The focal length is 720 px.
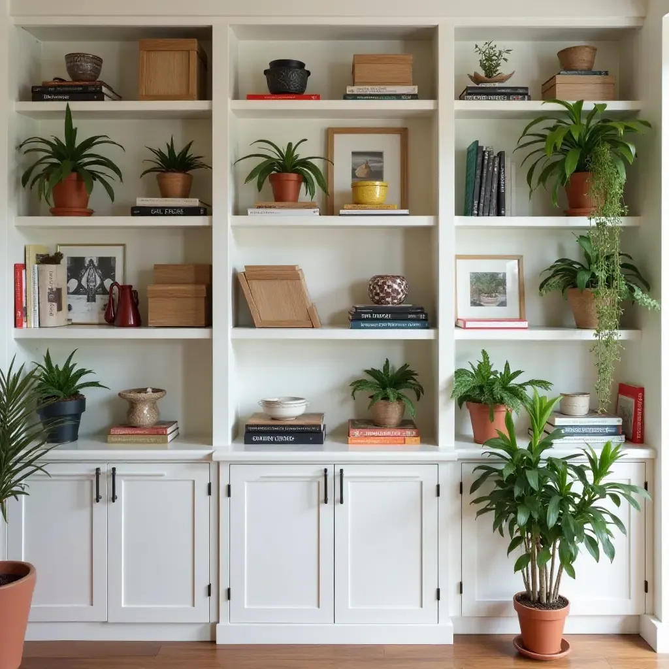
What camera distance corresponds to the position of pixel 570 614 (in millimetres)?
2990

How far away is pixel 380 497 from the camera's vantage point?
2928 mm

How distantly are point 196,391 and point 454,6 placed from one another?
200 cm

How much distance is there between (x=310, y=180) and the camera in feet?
10.3

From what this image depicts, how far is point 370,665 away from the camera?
2.74 m

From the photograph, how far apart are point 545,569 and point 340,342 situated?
4.24 feet

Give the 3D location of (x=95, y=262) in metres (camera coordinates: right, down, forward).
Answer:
(-1.09, -0.33, 3.29)

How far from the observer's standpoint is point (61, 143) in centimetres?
302

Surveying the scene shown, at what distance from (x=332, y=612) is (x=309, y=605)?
0.10m

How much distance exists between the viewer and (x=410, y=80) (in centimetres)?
305

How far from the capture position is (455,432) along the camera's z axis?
3.29 metres

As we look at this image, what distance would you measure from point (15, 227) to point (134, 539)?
141 cm

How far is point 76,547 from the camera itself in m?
2.95

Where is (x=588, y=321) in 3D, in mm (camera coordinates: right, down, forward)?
(1082, -54, 3066)

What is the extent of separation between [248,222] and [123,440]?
106cm

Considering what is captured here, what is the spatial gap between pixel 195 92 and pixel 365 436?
1.64 metres

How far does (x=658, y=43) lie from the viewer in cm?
287

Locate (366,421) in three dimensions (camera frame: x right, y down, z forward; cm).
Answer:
(14, 39, 324)
